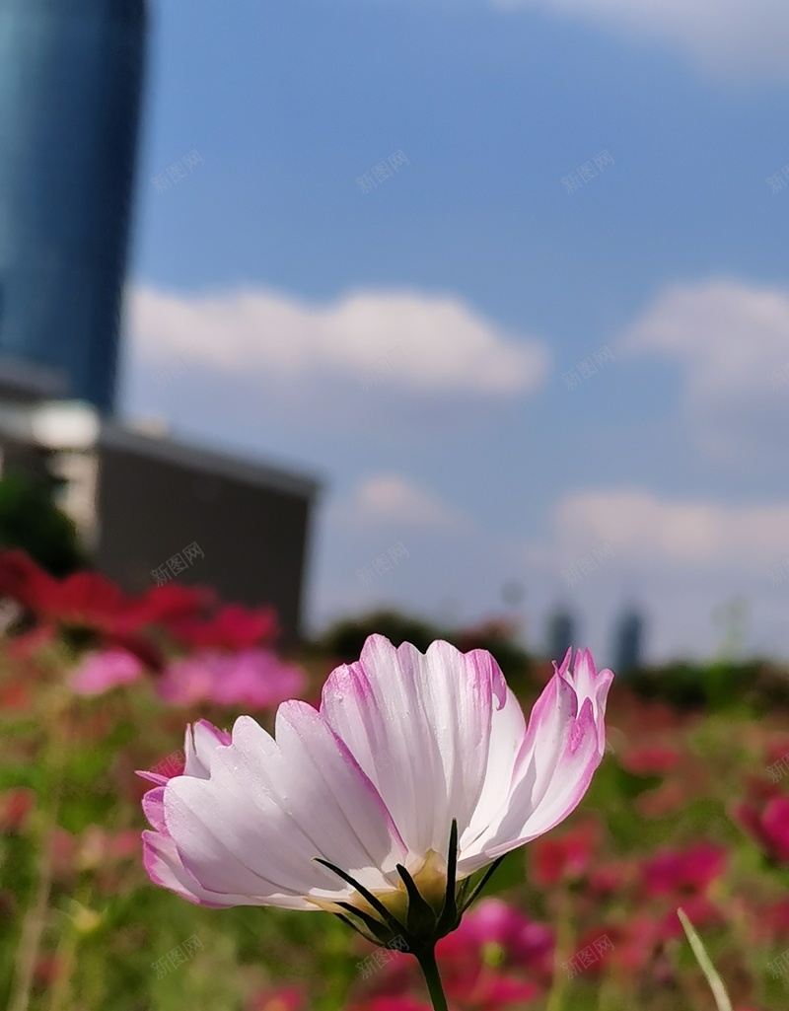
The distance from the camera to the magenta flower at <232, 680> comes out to 765 mm.
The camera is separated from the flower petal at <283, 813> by 332 mm.
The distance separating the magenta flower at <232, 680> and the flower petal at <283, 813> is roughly 436 mm.
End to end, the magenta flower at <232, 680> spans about 61 mm.
